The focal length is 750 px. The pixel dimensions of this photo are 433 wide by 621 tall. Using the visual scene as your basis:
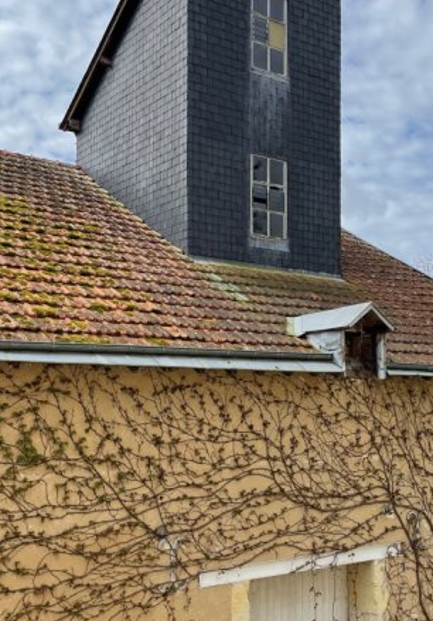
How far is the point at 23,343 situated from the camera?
228 inches

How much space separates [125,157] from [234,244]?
92.9 inches

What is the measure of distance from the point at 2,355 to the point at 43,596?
6.50ft

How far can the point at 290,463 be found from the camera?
291 inches

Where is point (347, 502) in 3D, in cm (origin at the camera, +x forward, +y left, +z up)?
(777, -140, -205)

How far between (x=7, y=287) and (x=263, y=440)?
2.79 meters

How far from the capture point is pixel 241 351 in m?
6.94

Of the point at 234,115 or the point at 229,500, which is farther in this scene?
the point at 234,115

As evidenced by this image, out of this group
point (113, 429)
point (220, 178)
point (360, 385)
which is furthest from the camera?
point (220, 178)

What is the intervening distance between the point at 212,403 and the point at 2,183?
4.28 m

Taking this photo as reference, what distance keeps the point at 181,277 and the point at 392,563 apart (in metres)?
3.99

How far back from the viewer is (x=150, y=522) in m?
6.48

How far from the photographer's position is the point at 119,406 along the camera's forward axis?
6468mm

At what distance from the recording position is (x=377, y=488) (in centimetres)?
802

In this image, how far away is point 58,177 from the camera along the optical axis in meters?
10.7

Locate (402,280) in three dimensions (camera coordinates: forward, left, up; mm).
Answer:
(11108, -2779, 438)

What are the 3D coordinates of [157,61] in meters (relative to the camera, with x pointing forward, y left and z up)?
(10.32, 0.77, 3.29)

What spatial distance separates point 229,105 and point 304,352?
401 centimetres

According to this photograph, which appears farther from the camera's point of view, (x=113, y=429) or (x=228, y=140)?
(x=228, y=140)

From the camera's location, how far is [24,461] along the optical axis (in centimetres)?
596

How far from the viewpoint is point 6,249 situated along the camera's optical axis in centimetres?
755

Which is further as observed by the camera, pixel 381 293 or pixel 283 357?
pixel 381 293

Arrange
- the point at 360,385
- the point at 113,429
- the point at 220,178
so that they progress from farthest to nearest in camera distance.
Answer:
the point at 220,178
the point at 360,385
the point at 113,429
